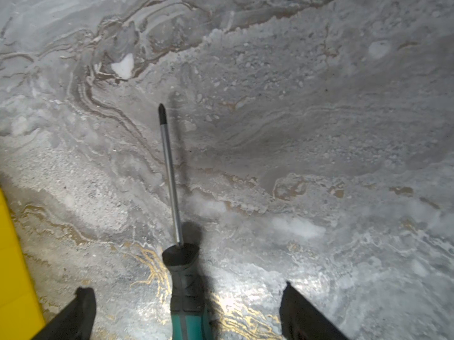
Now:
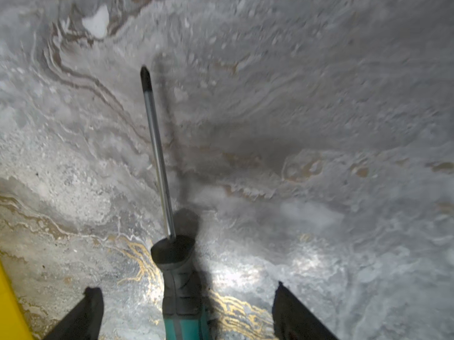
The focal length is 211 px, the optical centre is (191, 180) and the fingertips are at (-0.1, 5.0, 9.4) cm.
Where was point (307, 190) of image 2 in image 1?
[294, 207]
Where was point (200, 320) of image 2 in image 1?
[202, 318]
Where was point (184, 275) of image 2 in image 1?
[190, 276]
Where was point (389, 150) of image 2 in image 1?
[359, 176]
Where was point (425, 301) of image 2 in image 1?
[396, 305]
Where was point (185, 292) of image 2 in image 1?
[190, 292]
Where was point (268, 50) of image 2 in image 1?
[261, 94]
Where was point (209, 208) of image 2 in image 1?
[211, 220]
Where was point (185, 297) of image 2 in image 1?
[191, 296]
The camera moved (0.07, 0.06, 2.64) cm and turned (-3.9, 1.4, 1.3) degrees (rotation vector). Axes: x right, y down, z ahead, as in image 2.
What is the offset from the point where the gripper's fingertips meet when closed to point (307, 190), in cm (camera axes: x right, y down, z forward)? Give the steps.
Same point in image 1: (294, 207)
Lens distortion: small
With the camera's turn undone = (294, 207) rotated by (3.9, -1.4, -1.3) degrees = (288, 190)
Disparity in x = 288 - 307 = -19 px
Pixels from centre = 288 - 191 = 97 px
Depth = (focal length · move right - pixels from centre · move ahead) / disparity = (211 · 0.07 - 97 · 2.64) / (-19) = (14.77 - 256.08) / (-19) = -241.31 / (-19) = 12.7 cm
Right of the camera = (x - centre x) · depth / focal length = (307 - 191) · 12.7 / 211 = 7.0 cm
Down from the camera = (y - centre y) · depth / focal length = (190 - 180) · 12.7 / 211 = 0.6 cm
From the fingertips = (right, down, depth) - fingertips = (7.0, 0.6, 12.7) - (-0.1, 5.0, 9.4) = (7.1, -4.4, 3.3) cm
Between the fingers? no
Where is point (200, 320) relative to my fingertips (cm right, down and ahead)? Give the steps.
Same point in image 1: (202, 318)
Lens distortion: small
With the camera's turn undone = (202, 318) rotated by (3.9, -1.4, -1.3) degrees = (199, 298)
Disparity in y = 298 - 320 = -22 px
Pixels from centre = 298 - 180 = 118 px
Depth = (focal length · move down - pixels from centre · move ahead) / disparity = (211 · 0.06 - 118 · 2.64) / (-22) = (12.66 - 311.52) / (-22) = -298.86 / (-22) = 13.6 cm
Right of the camera ≈ 0.6 cm
Down from the camera ≈ 8.5 cm
From the fingertips = (right, down, depth) - fingertips = (0.6, 8.5, 13.6) - (-0.1, 5.0, 9.4) = (0.7, 3.5, 4.2) cm
Between the fingers? no
